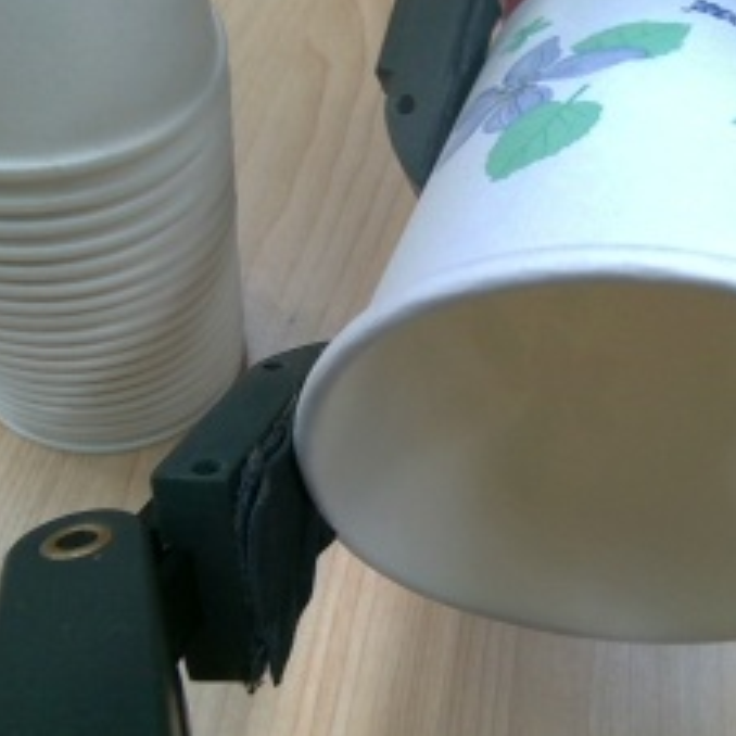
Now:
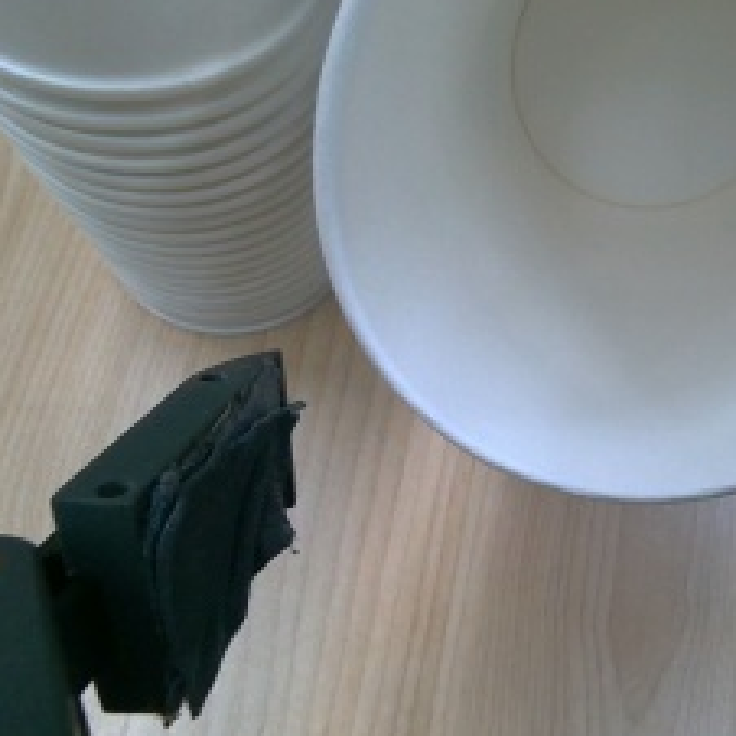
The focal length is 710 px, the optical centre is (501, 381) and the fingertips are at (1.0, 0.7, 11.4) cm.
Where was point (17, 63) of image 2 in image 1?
out of view
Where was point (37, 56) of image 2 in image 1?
out of view
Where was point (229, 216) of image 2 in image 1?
[99, 314]
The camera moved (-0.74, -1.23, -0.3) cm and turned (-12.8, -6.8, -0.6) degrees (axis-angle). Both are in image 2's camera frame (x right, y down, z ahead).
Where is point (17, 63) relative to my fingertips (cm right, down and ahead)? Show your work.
Same point in image 1: out of view, so can't triangulate
Depth by eye ≈ 10.7 cm
Right of the camera ≈ -7.4 cm
Down from the camera ≈ -4.9 cm
From the fingertips = (right, down, depth) - fingertips = (-7.4, -4.9, 10.7) - (1.0, 0.7, 11.4) = (-8.4, -5.6, -0.7) cm
Would the fingertips close on that exact spot? no
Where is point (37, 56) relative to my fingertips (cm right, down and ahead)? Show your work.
Same point in image 1: out of view, so can't triangulate
Depth by eye ≈ 10.6 cm
Right of the camera = (x - centre x) × depth / focal length = (37 - 501) × 10.6 / 710 = -6.9 cm
Down from the camera = (y - centre y) × depth / focal length = (56 - 381) × 10.6 / 710 = -4.9 cm
From the fingertips = (right, down, depth) - fingertips = (-6.9, -4.9, 10.6) - (1.0, 0.7, 11.4) = (-7.9, -5.6, -0.8) cm
Would the fingertips close on that exact spot? no
